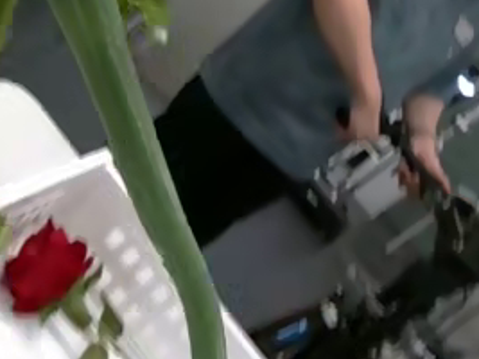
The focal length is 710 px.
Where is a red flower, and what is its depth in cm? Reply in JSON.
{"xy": [43, 268], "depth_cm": 62.6}
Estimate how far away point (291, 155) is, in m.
1.40
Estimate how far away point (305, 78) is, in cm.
132.1
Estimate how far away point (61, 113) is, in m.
2.73
